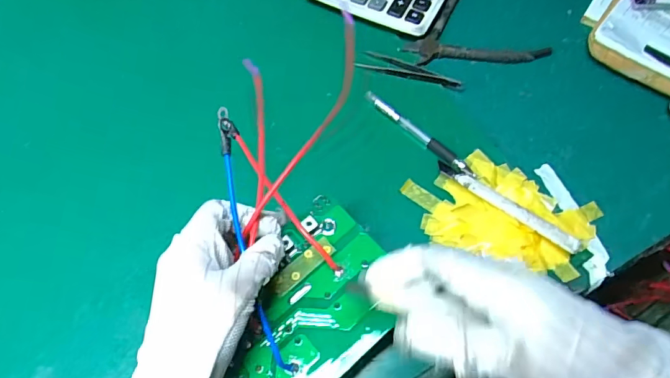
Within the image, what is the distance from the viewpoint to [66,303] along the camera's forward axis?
54.9 centimetres

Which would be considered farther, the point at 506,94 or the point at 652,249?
the point at 506,94

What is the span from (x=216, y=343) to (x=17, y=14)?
1.779 ft

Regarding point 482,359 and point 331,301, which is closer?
point 482,359

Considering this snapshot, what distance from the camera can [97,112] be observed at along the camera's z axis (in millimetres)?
599

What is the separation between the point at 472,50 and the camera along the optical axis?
1.566ft

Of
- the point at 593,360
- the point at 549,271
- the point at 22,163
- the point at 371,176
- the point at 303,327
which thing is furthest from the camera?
the point at 22,163

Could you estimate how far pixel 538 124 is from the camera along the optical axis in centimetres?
44.6

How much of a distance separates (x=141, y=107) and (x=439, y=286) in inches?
20.14

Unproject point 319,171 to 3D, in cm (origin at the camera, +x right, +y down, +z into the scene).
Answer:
(-1.5, -1.6, 42.7)

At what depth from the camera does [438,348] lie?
261 millimetres

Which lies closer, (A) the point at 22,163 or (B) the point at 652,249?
(B) the point at 652,249

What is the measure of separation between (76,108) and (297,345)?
47.0 cm

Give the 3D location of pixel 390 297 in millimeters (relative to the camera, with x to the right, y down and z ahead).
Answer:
(35, 68, 285)

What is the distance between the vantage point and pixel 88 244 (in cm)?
58.1

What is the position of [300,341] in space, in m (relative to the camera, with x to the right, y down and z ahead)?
(-0.024, 0.105, 0.311)

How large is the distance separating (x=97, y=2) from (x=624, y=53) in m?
0.632

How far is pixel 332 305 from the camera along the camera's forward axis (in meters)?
0.322

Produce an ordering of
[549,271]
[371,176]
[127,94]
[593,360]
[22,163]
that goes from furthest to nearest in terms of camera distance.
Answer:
[127,94] → [22,163] → [371,176] → [549,271] → [593,360]

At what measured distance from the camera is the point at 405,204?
414mm

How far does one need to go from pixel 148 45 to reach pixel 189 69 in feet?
0.201

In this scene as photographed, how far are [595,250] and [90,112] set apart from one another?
60.5 centimetres

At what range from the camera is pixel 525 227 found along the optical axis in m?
0.381
